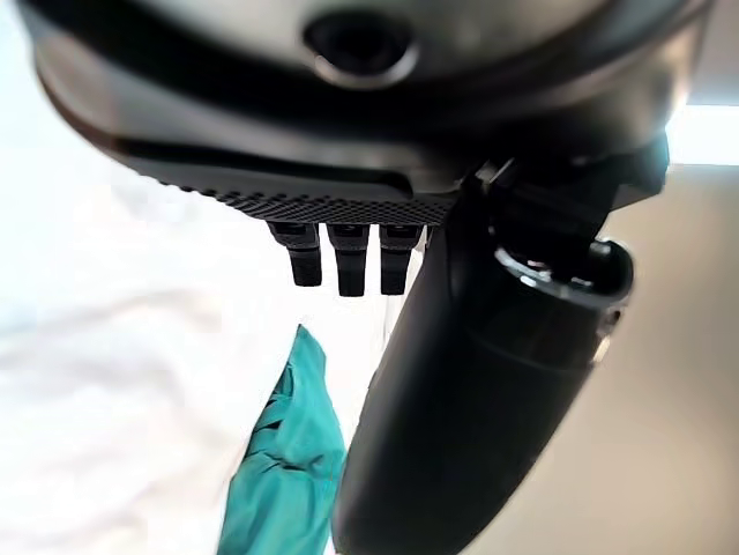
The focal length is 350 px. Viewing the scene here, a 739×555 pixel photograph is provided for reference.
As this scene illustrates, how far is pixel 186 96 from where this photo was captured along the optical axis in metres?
0.06

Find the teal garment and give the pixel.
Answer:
(283,464)

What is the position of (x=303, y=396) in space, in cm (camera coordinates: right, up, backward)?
(-8.7, -11.0, -36.9)

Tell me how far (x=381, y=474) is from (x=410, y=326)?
3.6 centimetres

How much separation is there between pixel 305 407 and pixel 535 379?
1.128ft

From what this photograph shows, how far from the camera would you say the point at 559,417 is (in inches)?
2.66

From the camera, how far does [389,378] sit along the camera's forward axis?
0.246ft

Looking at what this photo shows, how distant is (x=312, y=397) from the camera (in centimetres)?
38.1

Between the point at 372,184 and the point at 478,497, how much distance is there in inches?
2.67

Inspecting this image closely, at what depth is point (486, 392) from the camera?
0.06 m

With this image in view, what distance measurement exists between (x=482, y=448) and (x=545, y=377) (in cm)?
1.9

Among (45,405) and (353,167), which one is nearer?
(353,167)

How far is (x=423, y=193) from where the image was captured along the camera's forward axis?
0.230ft

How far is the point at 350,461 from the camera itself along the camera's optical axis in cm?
9.2

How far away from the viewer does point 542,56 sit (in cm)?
4.9

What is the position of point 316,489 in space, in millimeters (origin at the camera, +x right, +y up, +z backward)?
(-69, -197, -350)

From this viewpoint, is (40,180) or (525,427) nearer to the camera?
(525,427)
